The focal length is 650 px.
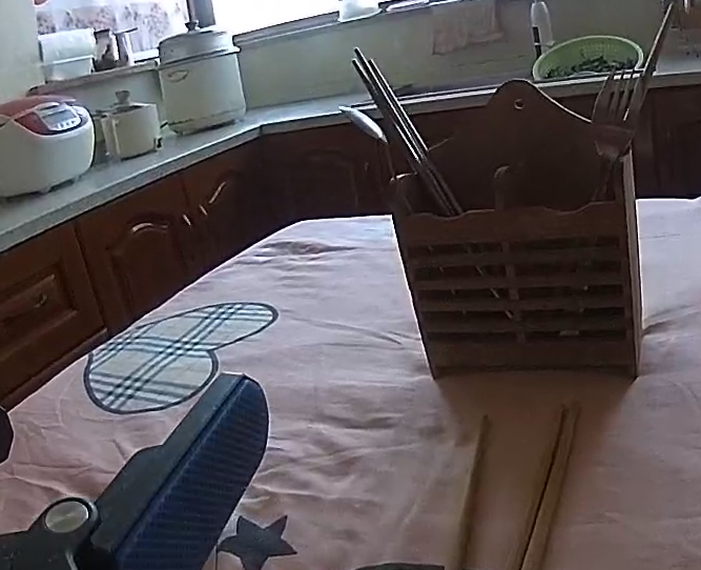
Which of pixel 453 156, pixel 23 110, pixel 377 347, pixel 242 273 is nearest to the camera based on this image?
pixel 453 156

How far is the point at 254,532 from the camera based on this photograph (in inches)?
12.96

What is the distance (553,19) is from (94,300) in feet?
5.02

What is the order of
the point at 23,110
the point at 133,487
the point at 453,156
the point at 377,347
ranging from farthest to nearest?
the point at 23,110
the point at 377,347
the point at 453,156
the point at 133,487

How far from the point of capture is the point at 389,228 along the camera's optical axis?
76.8 cm

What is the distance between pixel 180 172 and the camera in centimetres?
151.6

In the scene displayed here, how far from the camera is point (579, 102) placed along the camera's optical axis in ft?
4.60

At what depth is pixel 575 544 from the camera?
0.867 feet

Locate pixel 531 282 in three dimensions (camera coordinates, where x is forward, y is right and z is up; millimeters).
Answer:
(381, 109, 1)

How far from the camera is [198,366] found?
530 mm

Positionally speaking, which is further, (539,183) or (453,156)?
(453,156)

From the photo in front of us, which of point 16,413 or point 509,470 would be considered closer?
point 509,470

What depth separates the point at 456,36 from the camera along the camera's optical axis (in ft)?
6.48

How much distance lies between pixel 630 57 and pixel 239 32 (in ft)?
5.24

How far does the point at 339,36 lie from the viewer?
86.29 inches

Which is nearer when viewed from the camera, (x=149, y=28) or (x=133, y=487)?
(x=133, y=487)

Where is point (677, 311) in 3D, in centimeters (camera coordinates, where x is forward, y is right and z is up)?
(42.6, 23.3, -2.4)

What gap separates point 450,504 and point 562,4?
1854mm

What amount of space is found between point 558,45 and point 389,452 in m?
1.62

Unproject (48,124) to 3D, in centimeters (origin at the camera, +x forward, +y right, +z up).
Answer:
(132.0, -70.0, 32.0)

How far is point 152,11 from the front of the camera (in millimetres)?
2259

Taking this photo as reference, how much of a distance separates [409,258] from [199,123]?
5.384ft

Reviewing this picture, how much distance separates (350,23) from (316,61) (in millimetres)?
194
